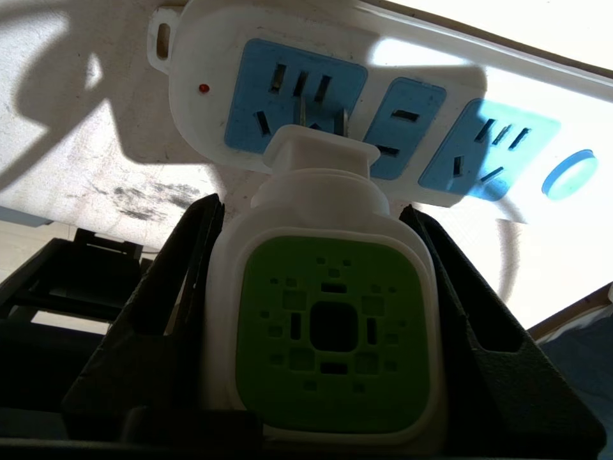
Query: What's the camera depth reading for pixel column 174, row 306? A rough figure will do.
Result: about 88mm
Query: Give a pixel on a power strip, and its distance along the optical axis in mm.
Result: column 416, row 126, 131mm
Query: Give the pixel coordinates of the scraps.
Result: can't see any scraps
